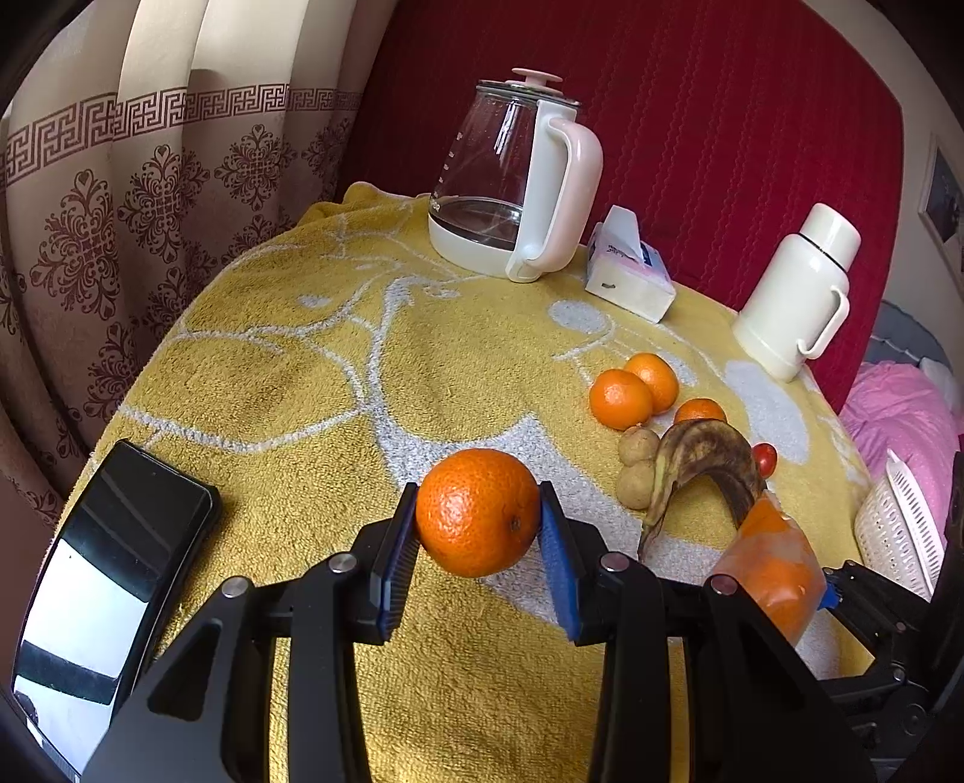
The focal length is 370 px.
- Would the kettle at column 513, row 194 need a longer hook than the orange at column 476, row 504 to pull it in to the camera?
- yes
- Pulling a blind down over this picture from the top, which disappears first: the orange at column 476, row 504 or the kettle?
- the kettle
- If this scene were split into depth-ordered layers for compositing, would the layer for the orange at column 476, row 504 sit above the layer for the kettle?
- yes
